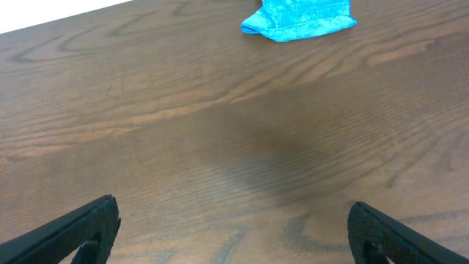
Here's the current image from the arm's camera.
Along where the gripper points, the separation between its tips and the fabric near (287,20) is 38 cm.
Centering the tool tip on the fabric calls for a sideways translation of 9 cm right.
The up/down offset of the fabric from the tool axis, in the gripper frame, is 7 cm up.
